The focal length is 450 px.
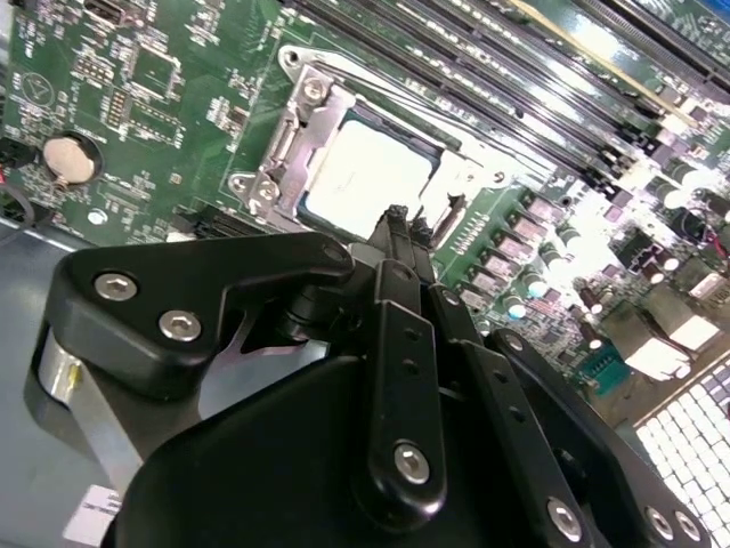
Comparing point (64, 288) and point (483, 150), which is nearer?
point (64, 288)

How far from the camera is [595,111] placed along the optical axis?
0.170m

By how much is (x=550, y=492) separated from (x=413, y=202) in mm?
135

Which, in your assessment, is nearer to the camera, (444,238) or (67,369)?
(67,369)

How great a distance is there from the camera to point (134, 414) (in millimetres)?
66

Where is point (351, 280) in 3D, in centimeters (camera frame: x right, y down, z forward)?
(-0.3, 0.2, 11.5)

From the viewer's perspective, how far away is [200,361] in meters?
0.069

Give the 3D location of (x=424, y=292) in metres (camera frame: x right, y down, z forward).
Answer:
(0.017, 0.006, 0.126)

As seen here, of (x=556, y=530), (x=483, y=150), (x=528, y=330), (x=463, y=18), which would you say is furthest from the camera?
(x=528, y=330)

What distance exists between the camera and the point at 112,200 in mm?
200

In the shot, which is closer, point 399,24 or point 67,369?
point 67,369

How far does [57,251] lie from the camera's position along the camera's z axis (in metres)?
0.203

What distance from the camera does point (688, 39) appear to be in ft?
0.503

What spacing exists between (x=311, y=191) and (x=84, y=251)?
11.8 cm

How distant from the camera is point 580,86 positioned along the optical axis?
0.166 m

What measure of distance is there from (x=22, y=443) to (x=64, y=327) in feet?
0.337

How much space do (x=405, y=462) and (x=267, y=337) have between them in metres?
0.052

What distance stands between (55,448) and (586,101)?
21.9 cm

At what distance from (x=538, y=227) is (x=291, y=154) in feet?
0.355

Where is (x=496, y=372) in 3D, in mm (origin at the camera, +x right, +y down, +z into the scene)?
(27, 21, 93)

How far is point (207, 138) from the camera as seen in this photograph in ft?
0.604

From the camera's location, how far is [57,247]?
20.4 cm

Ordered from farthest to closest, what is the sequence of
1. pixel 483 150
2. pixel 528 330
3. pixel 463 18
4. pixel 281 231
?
pixel 528 330, pixel 281 231, pixel 483 150, pixel 463 18
